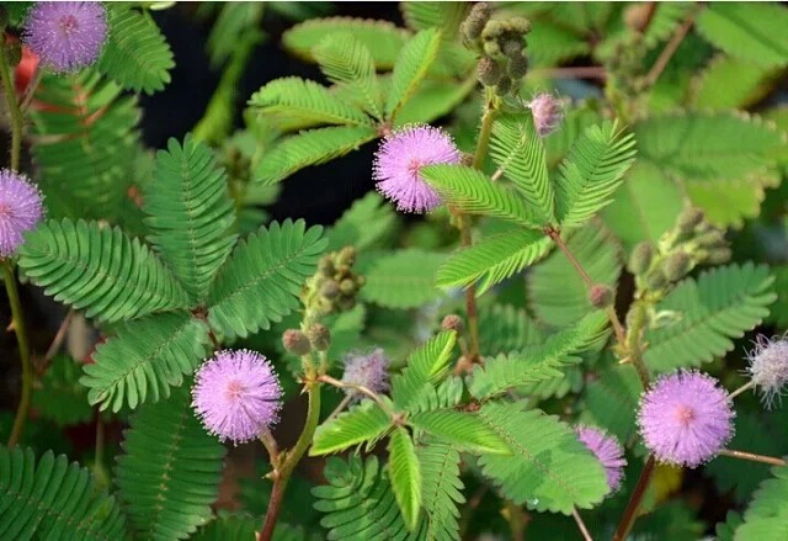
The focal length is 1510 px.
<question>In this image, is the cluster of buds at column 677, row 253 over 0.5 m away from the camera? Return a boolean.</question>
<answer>False</answer>
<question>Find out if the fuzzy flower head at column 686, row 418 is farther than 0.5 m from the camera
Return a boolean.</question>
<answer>False</answer>
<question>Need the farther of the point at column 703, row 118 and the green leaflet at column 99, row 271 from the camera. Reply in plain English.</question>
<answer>It's the point at column 703, row 118.</answer>
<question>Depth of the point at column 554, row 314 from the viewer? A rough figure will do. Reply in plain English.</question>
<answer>Estimated at 0.40 m.</answer>
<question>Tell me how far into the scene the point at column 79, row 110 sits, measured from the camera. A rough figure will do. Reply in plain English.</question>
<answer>It's roughly 0.41 m from the lens.</answer>
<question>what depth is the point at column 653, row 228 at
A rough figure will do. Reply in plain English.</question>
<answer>The depth is 0.43 m.</answer>
